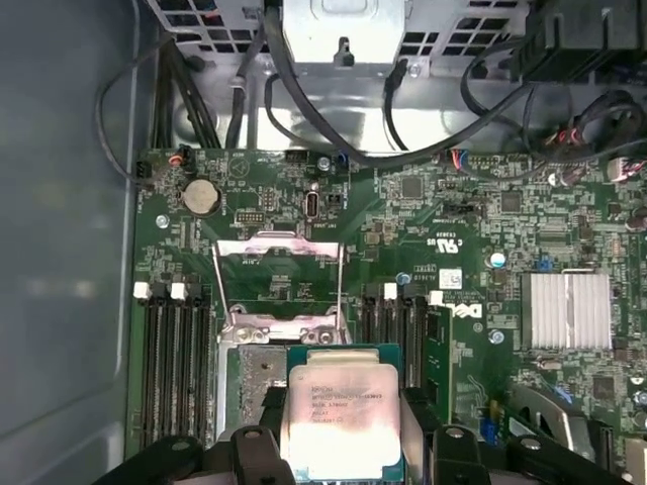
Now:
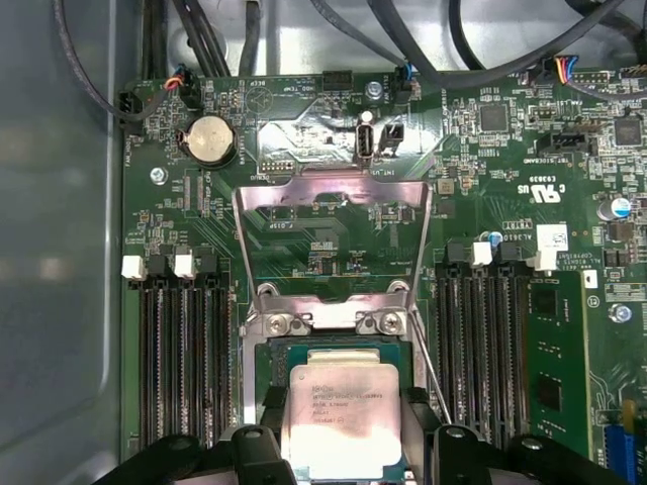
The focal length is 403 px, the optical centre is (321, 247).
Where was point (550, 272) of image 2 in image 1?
[436, 307]
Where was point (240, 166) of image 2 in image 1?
[222, 216]
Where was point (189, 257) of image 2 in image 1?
[182, 284]
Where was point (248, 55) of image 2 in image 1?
[233, 128]
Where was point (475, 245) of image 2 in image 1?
[385, 285]
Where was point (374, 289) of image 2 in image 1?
[317, 311]
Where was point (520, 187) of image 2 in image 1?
[428, 240]
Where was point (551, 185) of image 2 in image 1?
[452, 239]
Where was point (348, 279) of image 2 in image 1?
[297, 303]
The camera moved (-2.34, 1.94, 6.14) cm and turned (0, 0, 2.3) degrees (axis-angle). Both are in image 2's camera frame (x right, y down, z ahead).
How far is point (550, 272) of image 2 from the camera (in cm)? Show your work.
Same point in image 1: (436, 307)
Lens distortion: small
Corrected for the turn = (436, 307) rotated by (0, 0, -2.3) degrees = (438, 302)
Disparity in x = 438 − 550 = -112 px
Pixels from centre = 438 − 321 = 117 px
Depth = (focal length × move right − pixels from centre × move ahead) ÷ disparity = (403 × (-2.34) − 117 × 6.14) ÷ (-112) = (-943.02 − 718.38) ÷ (-112) = -1661.4 ÷ (-112) = 14.8 cm
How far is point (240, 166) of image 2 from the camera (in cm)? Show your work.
Same point in image 1: (222, 216)
Lens distortion: small
Corrected for the turn = (222, 216) rotated by (0, 0, -2.3) degrees = (221, 220)
Disparity in y = 220 − 166 = 54 px
Pixels from centre = 220 − 247 = -27 px
Depth = (focal length × move down − pixels from centre × move ahead) ÷ disparity = (403 × 1.94 − (-27) × 6.14) ÷ 54 = (781.82 − (-165.78)) ÷ 54 = 947.6 ÷ 54 = 17.5 cm
